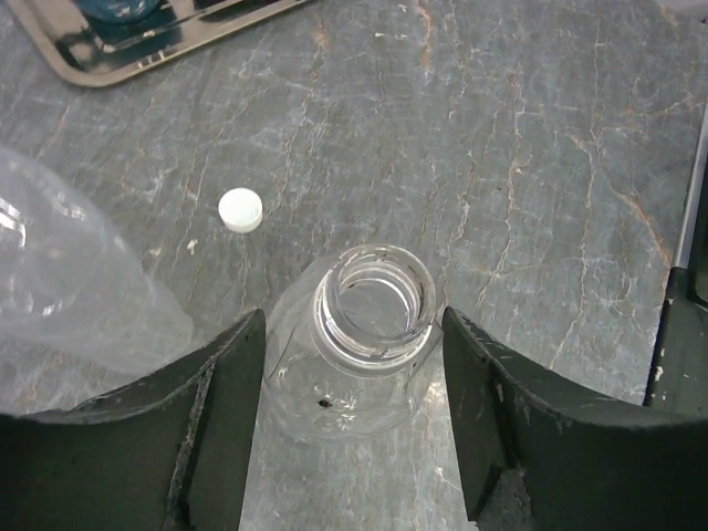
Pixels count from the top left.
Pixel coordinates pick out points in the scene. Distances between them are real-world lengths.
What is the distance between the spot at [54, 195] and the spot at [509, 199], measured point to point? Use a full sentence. The distance separating the spot at [54, 195] and the spot at [509, 199] is roughly 321 millimetres.
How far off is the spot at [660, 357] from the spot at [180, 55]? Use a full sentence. The straight-line distance between the spot at [180, 55] and the spot at [660, 357] is 466 millimetres.
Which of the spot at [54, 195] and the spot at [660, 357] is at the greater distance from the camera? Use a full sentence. As for the spot at [54, 195] and the spot at [660, 357], the farther away is the spot at [660, 357].
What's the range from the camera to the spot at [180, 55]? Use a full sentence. In camera coordinates, the spot at [180, 55] has a depth of 371 millimetres.
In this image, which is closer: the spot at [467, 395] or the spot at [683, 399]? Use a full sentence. Depth-wise, of the spot at [467, 395] and the spot at [683, 399], the nearer is the spot at [467, 395].
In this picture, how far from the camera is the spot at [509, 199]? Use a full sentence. Relative to the camera, the spot at [509, 199] sits at a depth of 368 millimetres.
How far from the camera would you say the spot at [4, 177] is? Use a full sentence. The camera sees the spot at [4, 177] at a depth of 133 millimetres.
